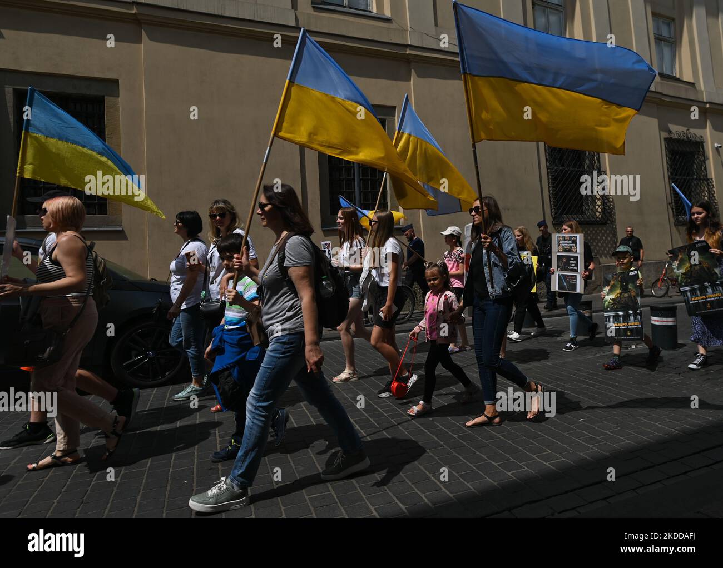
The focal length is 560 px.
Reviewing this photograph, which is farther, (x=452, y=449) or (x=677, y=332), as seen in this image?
(x=677, y=332)

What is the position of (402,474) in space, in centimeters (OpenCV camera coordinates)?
(27, 123, 362)

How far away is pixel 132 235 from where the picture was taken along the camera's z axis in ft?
35.8

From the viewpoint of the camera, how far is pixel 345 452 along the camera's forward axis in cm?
364

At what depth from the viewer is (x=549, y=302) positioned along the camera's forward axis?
12.6 metres

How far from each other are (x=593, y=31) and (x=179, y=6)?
40.4ft

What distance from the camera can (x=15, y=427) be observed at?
16.5 ft

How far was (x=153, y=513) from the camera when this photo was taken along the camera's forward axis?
3230 mm

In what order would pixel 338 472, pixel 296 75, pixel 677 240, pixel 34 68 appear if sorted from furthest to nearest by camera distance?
pixel 677 240
pixel 34 68
pixel 296 75
pixel 338 472

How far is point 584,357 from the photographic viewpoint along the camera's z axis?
24.1 ft

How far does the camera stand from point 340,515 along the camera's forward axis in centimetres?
311

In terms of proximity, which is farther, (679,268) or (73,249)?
(679,268)

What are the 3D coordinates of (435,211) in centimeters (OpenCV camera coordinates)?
(98, -96, 746)

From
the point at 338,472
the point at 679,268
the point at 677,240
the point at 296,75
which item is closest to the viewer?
the point at 338,472

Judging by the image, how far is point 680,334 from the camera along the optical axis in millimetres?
8727

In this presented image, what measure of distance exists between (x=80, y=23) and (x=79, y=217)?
343 inches

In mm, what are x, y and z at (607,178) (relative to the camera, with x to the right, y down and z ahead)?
(7428, -3198, 17016)

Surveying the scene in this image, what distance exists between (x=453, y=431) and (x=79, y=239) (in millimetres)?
3109

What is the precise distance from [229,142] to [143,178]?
1.92 m

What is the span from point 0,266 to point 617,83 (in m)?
5.00

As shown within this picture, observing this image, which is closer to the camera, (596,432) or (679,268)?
(596,432)

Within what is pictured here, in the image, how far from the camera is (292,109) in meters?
4.28

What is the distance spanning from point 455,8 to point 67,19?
9.20 meters
